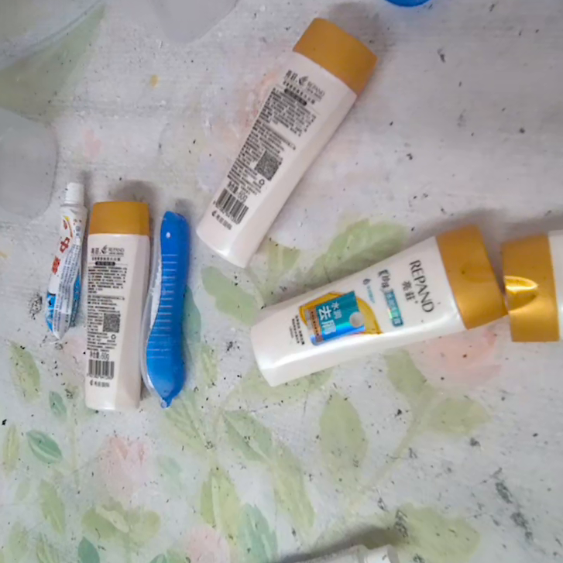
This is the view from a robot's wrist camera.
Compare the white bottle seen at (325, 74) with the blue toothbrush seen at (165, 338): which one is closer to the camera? the white bottle
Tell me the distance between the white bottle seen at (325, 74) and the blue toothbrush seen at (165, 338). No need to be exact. 16 centimeters
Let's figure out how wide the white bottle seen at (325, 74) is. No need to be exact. 4 centimeters
